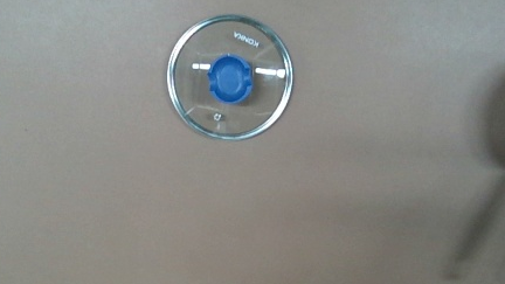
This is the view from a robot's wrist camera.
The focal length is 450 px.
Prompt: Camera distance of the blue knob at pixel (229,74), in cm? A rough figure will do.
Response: Approximately 58 centimeters.

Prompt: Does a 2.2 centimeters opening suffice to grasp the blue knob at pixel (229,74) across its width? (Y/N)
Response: N.

